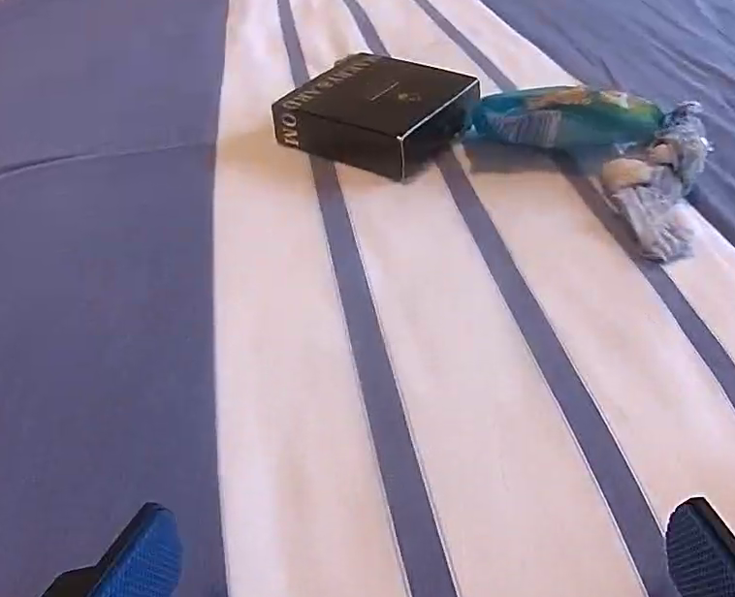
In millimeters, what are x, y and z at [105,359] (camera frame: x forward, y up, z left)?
(182, -18, 86)

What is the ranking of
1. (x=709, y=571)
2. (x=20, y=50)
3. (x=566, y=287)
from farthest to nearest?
1. (x=20, y=50)
2. (x=566, y=287)
3. (x=709, y=571)

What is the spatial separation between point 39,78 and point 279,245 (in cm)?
30.1

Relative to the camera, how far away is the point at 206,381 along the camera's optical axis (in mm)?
174

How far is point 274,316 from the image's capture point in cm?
19.2

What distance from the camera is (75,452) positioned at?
157 mm

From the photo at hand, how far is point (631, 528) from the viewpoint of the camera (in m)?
0.131

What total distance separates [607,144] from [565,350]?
0.111 meters

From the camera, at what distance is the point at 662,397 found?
0.159 m

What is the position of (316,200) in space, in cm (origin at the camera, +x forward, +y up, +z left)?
(23.8, 3.9, 2.1)

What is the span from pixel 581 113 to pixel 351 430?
0.165 meters

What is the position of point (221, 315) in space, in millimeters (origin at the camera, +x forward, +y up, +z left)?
(194, -5, 48)

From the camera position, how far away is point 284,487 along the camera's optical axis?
0.484 ft

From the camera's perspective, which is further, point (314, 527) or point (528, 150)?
point (528, 150)

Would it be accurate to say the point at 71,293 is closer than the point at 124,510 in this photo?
No

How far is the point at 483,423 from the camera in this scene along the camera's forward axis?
0.159 metres

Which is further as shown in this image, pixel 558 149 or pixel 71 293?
pixel 558 149

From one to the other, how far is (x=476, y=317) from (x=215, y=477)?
9.3 cm

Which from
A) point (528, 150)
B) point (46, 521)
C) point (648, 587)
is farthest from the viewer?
point (528, 150)

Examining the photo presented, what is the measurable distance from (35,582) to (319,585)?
3.08 inches

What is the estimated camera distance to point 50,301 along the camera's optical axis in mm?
203

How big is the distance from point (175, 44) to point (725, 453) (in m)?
0.418

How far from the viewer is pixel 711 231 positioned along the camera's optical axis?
0.216 metres
